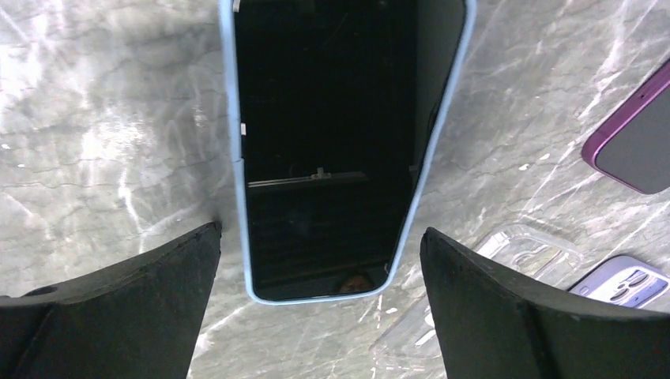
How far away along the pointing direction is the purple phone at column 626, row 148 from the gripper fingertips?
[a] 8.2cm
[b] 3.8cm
b
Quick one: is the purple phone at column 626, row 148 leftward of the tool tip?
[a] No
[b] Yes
a
